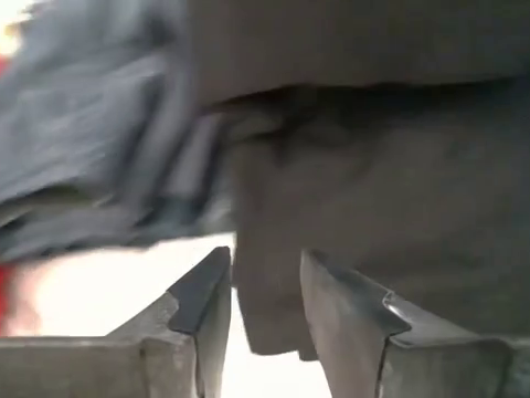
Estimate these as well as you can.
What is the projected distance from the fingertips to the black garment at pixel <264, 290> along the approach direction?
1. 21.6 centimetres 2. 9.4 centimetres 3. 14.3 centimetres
2. 9.4 centimetres
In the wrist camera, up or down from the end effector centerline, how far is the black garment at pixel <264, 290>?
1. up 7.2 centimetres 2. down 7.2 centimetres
2. down 7.2 centimetres
